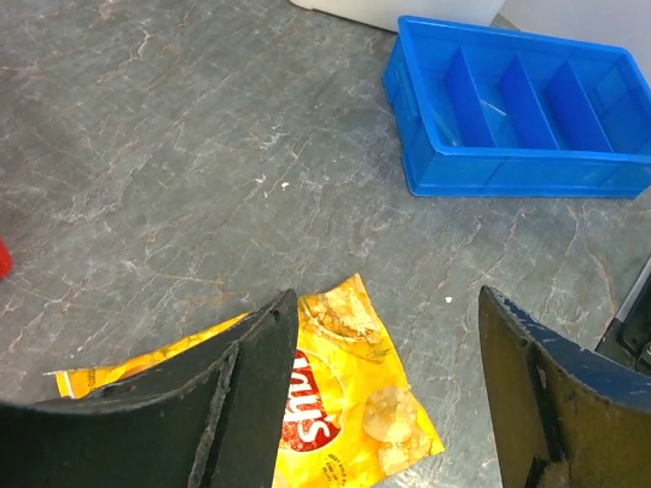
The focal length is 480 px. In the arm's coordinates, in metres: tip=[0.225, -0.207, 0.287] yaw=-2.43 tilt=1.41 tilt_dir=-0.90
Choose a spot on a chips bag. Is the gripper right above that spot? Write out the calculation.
Chips bag: at (355, 427)
Where the gripper would land: (302, 434)
Gap right in the picture ≈ 0.042 m
Gap up in the picture ≈ 0.007 m
Picture right, in the arm's axes = (cos(yaw), sin(yaw)) = (cos(-2.43), sin(-2.43)) = (-0.757, -0.653)
Picture up, in the arm's axes = (-sin(yaw), cos(yaw)) = (0.653, -0.757)
Move = gap right × picture right + gap up × picture up = 0.042 × (-0.757, -0.653) + 0.007 × (0.653, -0.757) = (-0.027, -0.033) m
Goal = tip + move = (0.225, -0.207) + (-0.027, -0.033) = (0.198, -0.240) m
Distance to move = √((-0.027)² + (-0.033)²) = 0.043 m
Lined up (within 0.02 m)? 0.043 ≥ 0.02, so no
